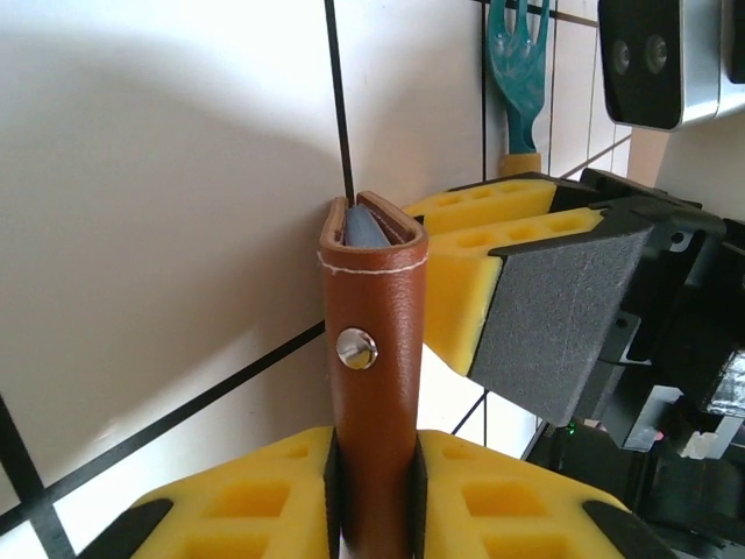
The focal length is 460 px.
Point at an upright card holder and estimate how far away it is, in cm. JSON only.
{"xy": [373, 373], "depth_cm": 7.1}
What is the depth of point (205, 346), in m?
0.110
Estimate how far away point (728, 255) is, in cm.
11.7
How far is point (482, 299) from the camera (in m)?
0.115
